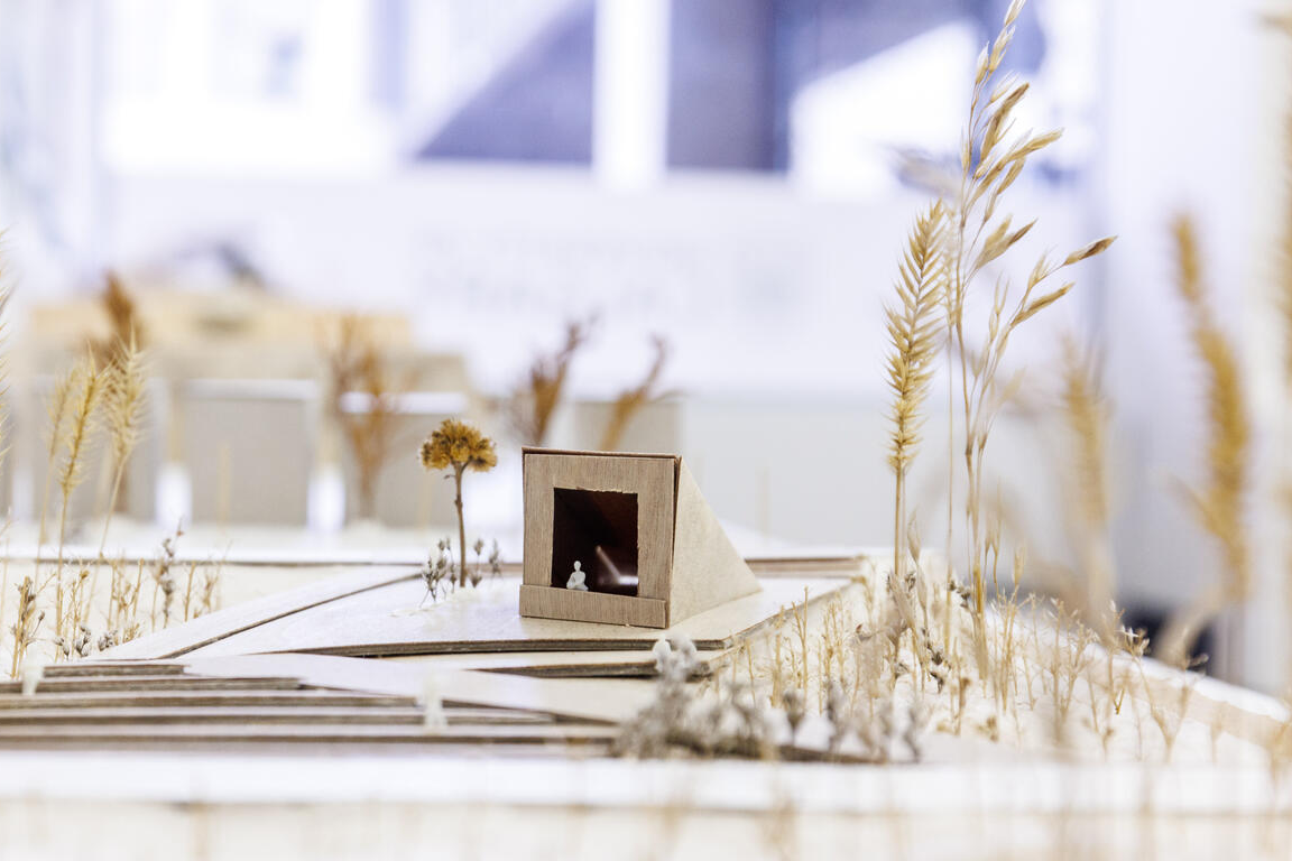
The object referred to as the miniature tree @ (458, 459) is roughly 5 cm long.
The miniature tree @ (458, 459) measures 2 cm across.
The depth at the miniature tree @ (458, 459) is 41 cm.
